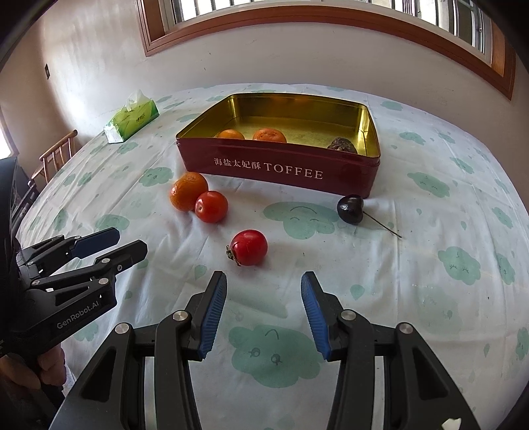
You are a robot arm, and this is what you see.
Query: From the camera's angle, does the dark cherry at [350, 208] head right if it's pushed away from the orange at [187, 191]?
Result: Yes
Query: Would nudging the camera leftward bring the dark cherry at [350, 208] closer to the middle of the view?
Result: No
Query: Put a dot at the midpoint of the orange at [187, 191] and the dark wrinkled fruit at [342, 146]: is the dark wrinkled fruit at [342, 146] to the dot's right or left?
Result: Right
